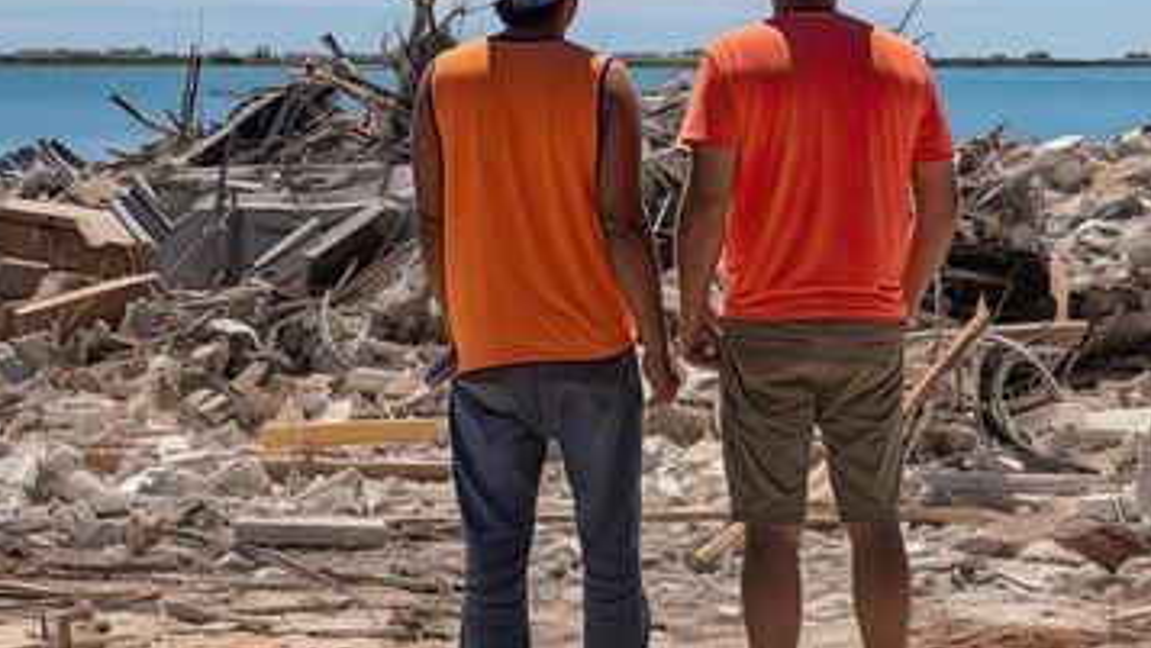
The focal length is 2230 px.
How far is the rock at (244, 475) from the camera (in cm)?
917.2
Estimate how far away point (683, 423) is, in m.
10.234
